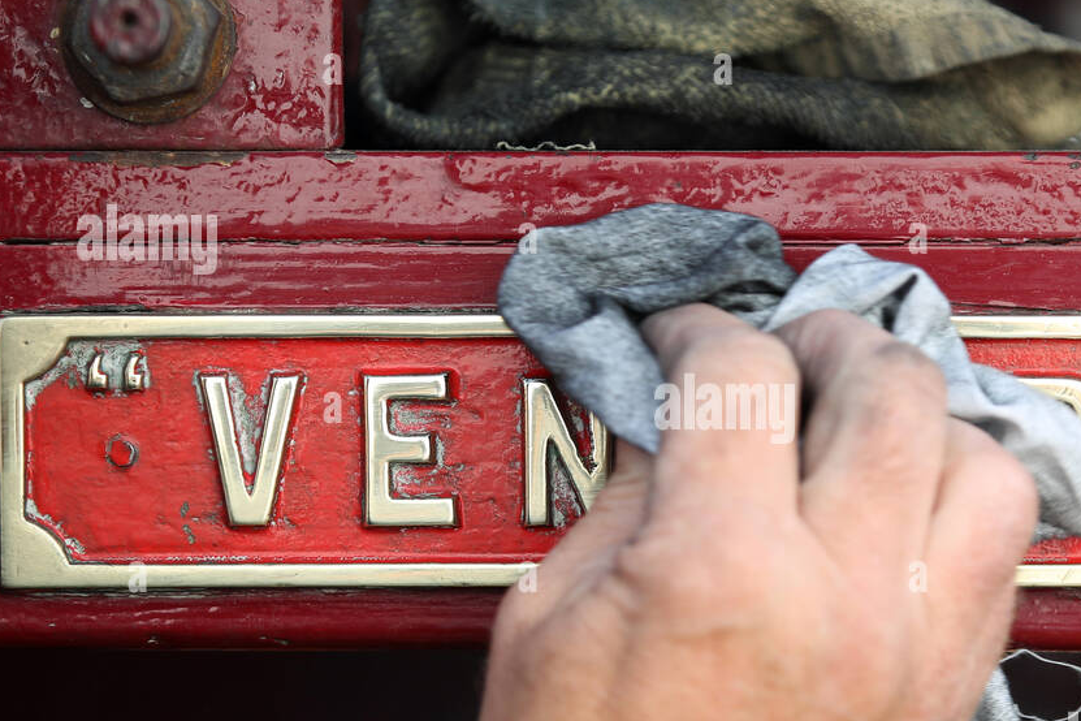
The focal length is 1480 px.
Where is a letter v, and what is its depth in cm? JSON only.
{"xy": [233, 449], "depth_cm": 27.2}
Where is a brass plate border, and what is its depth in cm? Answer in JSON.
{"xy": [48, 557], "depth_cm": 27.5}
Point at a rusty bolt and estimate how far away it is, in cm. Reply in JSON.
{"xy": [145, 34], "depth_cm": 26.5}
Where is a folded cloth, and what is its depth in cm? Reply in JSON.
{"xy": [707, 50], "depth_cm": 30.0}
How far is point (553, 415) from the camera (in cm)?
27.1
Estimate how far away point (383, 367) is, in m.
0.274
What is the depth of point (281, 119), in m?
0.277
